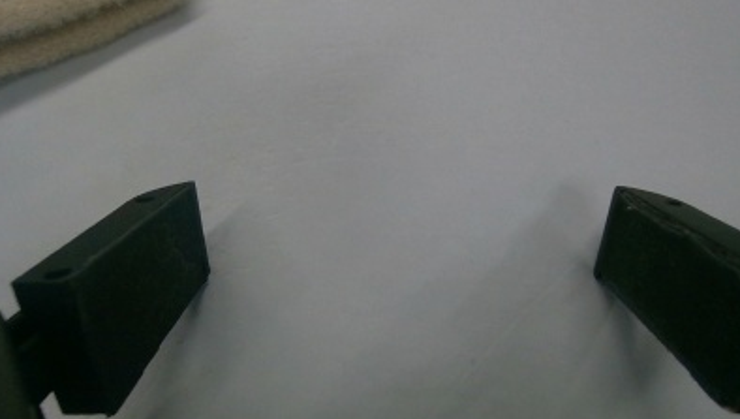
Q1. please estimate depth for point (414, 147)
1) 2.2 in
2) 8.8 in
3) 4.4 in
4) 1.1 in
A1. 3)

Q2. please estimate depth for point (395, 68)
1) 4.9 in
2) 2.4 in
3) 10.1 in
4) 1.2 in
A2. 1)

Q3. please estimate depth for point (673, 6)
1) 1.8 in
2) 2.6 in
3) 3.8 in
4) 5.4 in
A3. 4)

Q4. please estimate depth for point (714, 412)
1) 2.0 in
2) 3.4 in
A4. 2)

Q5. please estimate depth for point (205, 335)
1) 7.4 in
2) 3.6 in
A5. 2)

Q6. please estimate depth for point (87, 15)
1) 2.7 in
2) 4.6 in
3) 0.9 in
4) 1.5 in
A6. 2)

